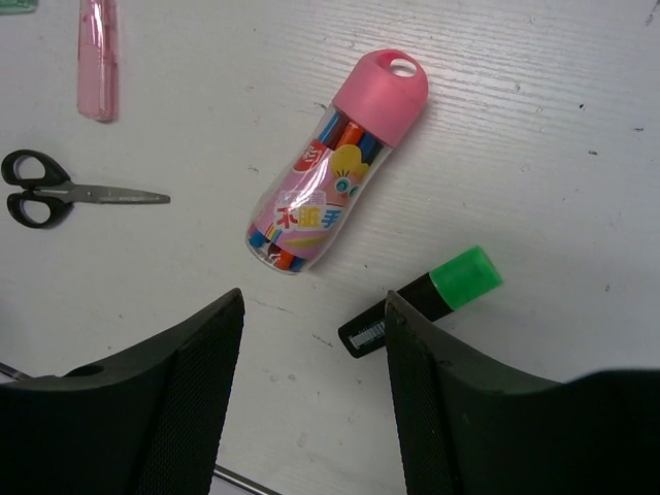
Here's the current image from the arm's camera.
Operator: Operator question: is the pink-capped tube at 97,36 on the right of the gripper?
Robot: No
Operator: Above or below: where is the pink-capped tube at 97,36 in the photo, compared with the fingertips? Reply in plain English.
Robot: The pink-capped tube at 97,36 appears above the fingertips in the photo.
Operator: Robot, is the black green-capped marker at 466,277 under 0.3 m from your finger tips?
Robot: Yes
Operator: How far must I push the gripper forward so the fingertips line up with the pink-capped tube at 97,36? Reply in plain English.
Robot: 0.209 m ahead.
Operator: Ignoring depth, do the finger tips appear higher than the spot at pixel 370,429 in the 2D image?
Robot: Yes.
